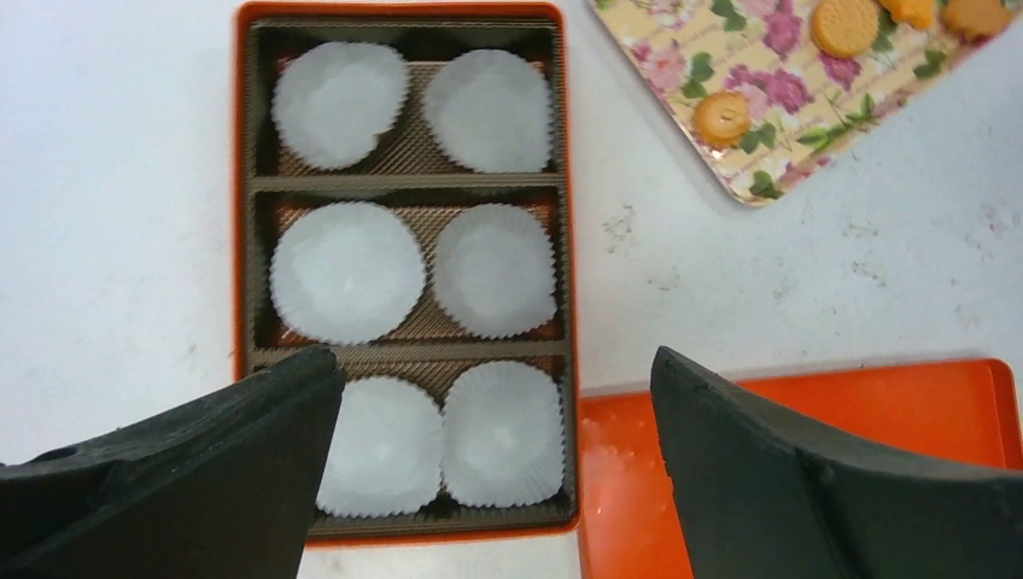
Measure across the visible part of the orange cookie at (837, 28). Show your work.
True size ≈ 4.8 cm
Edges: (812, 28), (878, 28)
Size in the image = 878 - 812 = 66 px
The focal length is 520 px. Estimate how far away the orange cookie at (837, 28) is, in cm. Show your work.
Distance from the camera = focal length × true size / size in the image = 520 × 4.8 / 66 = 37.8 cm
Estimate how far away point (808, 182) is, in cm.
38.3
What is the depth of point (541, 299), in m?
0.344
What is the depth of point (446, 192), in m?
0.336
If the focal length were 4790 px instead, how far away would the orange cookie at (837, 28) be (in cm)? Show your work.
Distance from the camera = focal length × true size / size in the image = 4790 × 4.8 / 66 = 348.4 cm
